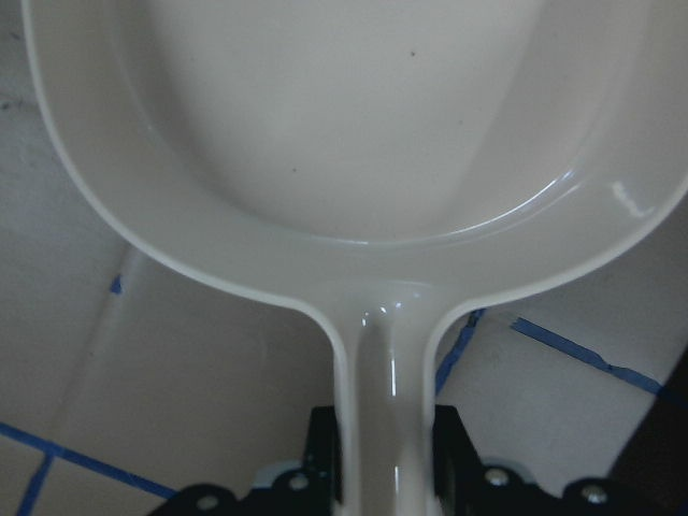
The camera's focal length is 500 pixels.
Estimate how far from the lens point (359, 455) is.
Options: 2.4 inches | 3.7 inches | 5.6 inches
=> 5.6 inches
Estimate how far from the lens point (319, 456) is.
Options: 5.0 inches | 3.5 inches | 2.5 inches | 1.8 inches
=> 5.0 inches
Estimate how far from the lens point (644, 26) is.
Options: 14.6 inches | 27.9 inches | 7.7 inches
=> 7.7 inches
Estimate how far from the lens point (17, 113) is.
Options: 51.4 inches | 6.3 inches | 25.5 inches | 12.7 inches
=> 12.7 inches
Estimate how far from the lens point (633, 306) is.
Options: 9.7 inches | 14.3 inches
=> 14.3 inches
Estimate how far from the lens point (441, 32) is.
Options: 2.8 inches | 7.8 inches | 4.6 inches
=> 7.8 inches
